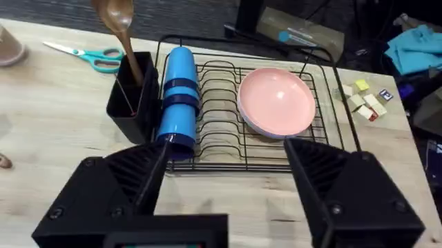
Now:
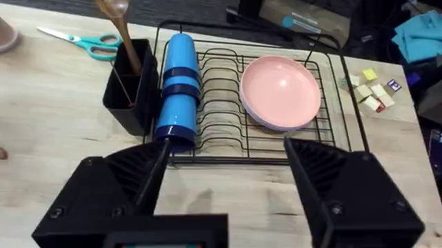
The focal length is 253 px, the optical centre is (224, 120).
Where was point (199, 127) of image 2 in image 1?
[198, 136]
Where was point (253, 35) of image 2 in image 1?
[250, 49]
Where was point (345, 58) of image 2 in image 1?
[338, 69]
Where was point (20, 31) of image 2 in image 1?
[26, 45]
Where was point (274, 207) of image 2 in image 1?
[273, 214]
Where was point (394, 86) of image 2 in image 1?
[385, 96]
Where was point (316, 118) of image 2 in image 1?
[312, 126]
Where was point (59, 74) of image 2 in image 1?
[62, 86]
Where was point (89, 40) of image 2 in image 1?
[93, 53]
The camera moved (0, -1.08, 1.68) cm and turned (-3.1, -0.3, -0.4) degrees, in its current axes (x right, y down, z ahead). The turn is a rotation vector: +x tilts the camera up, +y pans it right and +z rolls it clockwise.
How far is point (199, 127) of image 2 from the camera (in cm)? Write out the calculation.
In image 1: (198, 136)
Lens distortion: small
With the camera's turn undone = (198, 136) rotated by (3.1, 0.3, 0.4) degrees = (199, 122)
Disparity in y = 122 - 127 = -5 px, too small to triangulate
Depth ~ 54.1 cm
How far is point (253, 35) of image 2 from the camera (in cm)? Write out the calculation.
In image 1: (250, 49)
Lens distortion: small
With the camera's turn undone = (250, 49) rotated by (3.1, 0.3, 0.4) degrees = (252, 34)
Disparity in x = 252 - 253 = -1 px, too small to triangulate
Depth ~ 189.5 cm
